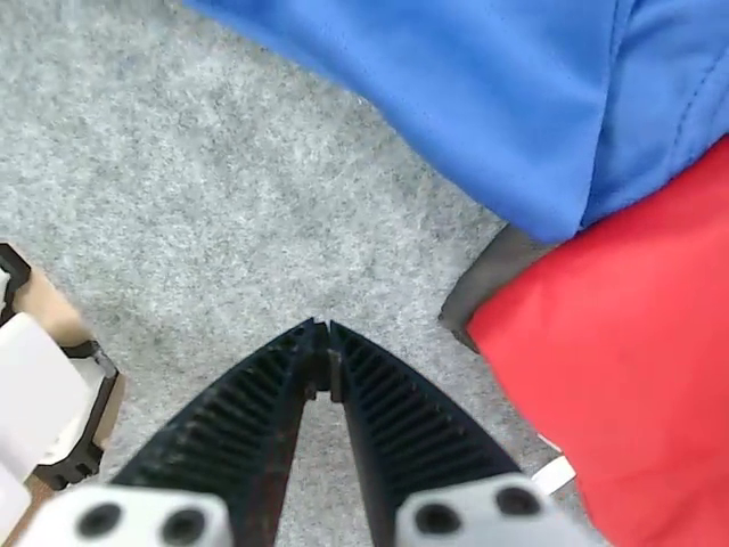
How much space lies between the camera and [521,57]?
0.489ft

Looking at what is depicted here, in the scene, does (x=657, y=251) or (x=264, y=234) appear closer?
(x=657, y=251)

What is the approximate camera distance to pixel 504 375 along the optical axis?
5.83 inches

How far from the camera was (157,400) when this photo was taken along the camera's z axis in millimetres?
233

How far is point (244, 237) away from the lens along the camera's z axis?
0.196 metres

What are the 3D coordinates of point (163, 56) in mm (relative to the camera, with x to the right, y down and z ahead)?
(-63, -68, 169)

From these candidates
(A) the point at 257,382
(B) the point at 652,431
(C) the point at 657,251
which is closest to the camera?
(A) the point at 257,382

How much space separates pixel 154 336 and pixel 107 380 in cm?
3.1

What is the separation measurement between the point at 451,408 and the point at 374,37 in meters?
0.111

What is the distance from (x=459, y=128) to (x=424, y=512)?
114mm

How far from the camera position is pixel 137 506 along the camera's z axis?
7.5cm

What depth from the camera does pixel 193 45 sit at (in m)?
0.167

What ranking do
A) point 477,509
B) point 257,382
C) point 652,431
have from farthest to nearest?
point 652,431 > point 257,382 > point 477,509

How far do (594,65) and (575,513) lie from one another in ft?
0.702

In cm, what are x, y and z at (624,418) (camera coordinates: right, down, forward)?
(8.1, 4.6, 15.8)

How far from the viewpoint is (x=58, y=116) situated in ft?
0.588

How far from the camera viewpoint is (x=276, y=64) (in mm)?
168

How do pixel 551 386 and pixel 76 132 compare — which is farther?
pixel 76 132

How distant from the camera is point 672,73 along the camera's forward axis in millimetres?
143

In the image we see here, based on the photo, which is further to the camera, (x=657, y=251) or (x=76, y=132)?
(x=76, y=132)

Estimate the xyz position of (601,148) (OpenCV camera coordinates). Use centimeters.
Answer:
(7.2, -3.5, 15.2)

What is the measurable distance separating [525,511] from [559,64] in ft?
0.399

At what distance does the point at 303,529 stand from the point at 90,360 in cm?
13.9
